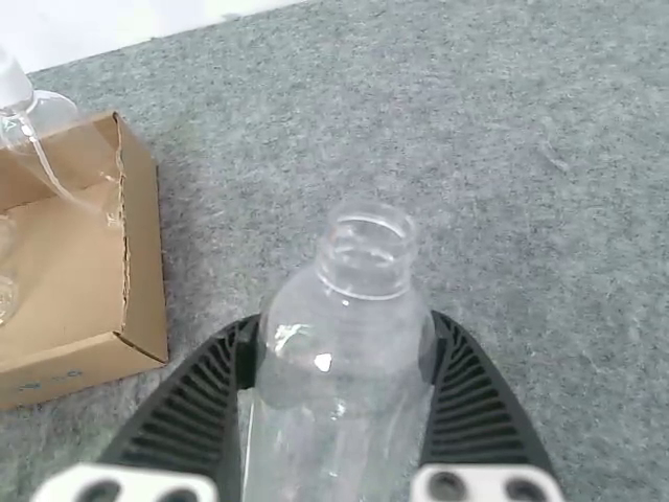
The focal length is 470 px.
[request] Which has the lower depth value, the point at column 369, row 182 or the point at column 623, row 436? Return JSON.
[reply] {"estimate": "point at column 623, row 436"}
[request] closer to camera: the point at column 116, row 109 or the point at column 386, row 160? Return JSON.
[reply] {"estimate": "point at column 386, row 160"}
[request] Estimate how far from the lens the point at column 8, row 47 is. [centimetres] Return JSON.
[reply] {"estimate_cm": 38.7}
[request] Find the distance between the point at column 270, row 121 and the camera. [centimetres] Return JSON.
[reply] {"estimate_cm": 36.7}
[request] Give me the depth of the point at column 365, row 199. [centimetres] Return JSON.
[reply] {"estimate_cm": 31.4}
